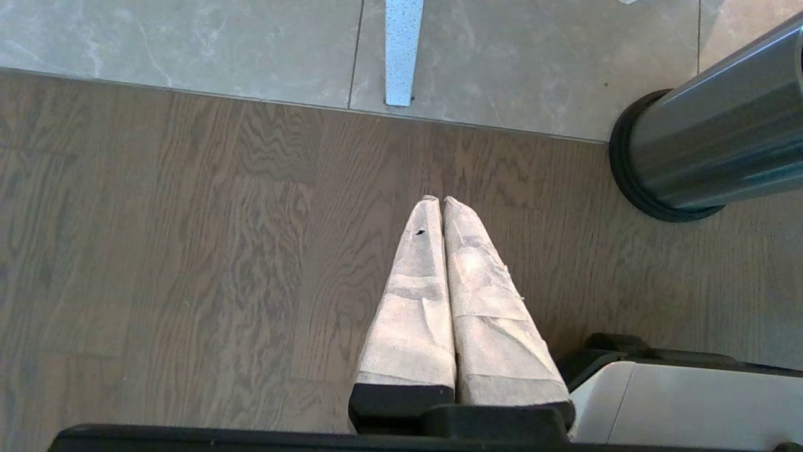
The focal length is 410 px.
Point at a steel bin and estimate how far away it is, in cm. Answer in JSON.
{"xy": [709, 151], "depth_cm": 52.9}
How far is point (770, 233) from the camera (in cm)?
70.7
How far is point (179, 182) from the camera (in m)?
0.669
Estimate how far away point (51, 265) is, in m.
0.650
